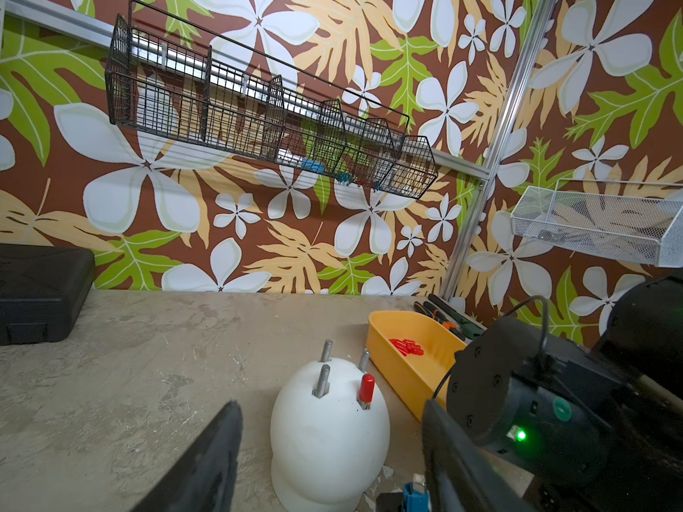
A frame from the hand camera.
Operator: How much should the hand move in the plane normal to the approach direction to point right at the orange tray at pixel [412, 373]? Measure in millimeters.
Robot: Right by 112 mm, then down by 239 mm.
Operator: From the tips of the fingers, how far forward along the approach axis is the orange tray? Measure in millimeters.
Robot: 232 mm.
